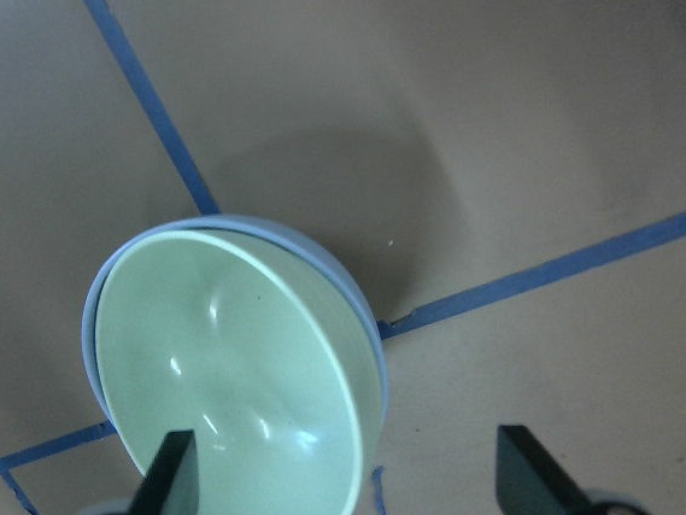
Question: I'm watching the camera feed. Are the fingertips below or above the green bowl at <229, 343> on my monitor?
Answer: below

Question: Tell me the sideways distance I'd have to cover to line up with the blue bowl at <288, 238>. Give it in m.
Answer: left: 0.02

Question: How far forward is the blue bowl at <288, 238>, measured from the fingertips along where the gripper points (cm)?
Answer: 7

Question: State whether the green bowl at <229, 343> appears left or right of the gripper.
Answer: left

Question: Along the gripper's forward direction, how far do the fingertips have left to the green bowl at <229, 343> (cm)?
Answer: 12

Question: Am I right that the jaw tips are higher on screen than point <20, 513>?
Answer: yes

